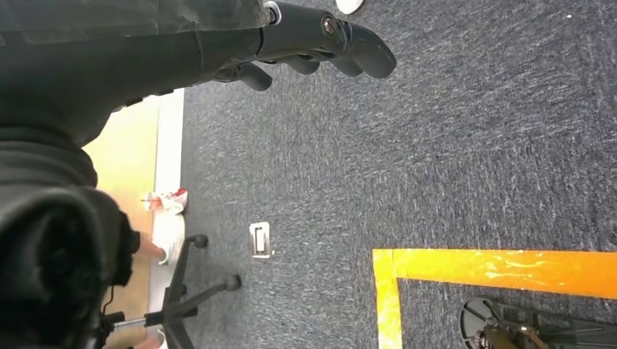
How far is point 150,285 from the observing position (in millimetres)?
1840

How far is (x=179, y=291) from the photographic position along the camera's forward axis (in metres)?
1.52

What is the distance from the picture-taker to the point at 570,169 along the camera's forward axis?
45.3 cm

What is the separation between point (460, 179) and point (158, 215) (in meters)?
1.76

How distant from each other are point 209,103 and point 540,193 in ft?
4.74

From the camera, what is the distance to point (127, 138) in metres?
1.79

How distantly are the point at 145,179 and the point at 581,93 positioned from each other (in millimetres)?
1973

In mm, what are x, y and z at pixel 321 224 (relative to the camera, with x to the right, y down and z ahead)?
(30, 132, 883)

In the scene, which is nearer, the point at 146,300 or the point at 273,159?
the point at 273,159

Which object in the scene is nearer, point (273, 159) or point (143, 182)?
point (273, 159)

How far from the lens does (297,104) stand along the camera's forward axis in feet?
3.28

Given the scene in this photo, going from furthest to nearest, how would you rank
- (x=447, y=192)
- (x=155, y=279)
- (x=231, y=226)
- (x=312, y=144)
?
1. (x=155, y=279)
2. (x=231, y=226)
3. (x=312, y=144)
4. (x=447, y=192)

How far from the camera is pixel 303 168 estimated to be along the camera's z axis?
0.96 m

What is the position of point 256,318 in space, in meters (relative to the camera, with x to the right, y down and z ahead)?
(-0.198, 0.515, 1.142)

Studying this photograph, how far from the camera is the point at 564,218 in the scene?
45.2 centimetres

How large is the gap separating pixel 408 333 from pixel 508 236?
29.1 cm

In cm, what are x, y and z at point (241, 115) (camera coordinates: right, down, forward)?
(-28.4, -25.4, 129.8)

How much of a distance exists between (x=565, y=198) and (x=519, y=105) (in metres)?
0.16

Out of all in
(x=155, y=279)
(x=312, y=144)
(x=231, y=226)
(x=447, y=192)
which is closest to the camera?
(x=447, y=192)

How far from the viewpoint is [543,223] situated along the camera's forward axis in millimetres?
471

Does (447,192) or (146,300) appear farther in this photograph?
(146,300)

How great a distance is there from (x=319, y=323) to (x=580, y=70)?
801mm

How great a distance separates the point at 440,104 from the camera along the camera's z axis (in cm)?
61.3
